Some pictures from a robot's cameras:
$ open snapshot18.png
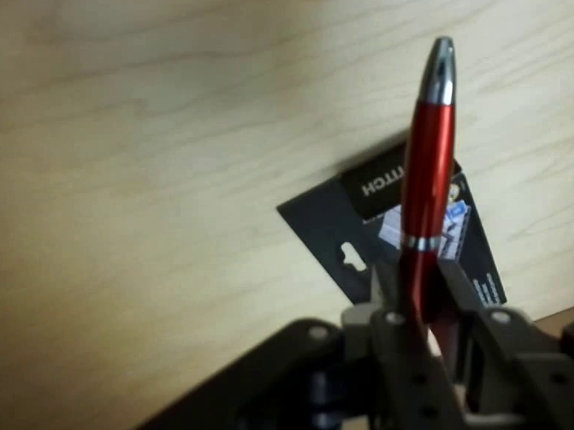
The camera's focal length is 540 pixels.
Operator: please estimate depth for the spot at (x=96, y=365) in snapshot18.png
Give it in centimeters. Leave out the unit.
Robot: 28.2
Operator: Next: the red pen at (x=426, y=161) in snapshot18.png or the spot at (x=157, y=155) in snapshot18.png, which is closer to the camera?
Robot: red pen at (x=426, y=161) in snapshot18.png
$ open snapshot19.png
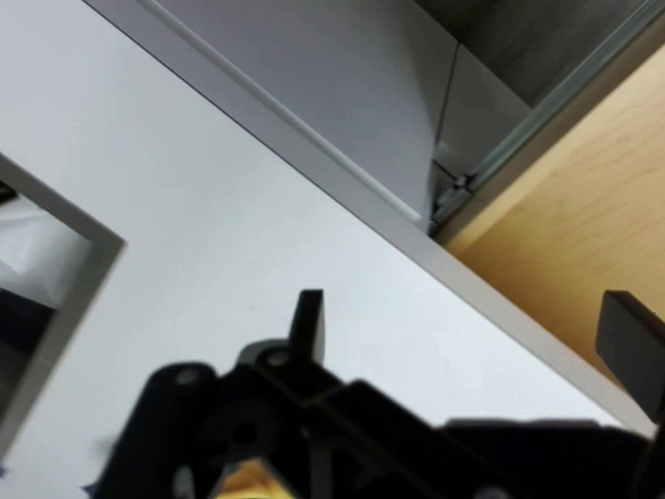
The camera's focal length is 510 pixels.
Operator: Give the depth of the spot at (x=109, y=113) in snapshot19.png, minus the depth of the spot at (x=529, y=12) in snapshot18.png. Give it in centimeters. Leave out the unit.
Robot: 10.4
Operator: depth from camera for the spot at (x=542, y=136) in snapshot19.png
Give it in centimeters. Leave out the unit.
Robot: 34.5
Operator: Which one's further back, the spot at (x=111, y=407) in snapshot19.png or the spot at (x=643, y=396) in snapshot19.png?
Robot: spot at (x=111, y=407) in snapshot19.png
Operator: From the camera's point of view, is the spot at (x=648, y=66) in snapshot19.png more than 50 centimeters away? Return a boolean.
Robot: false
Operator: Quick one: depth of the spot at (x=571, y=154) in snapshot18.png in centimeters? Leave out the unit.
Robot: 24.4
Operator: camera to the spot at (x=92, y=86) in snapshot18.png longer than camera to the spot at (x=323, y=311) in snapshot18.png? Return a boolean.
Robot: false
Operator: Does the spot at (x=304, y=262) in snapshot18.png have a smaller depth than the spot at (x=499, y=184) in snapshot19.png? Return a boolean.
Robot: true
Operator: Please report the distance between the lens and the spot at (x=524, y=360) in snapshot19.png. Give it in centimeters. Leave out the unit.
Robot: 31.4
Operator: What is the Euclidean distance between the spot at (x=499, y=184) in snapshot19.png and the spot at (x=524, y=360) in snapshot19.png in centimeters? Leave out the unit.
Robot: 12.6
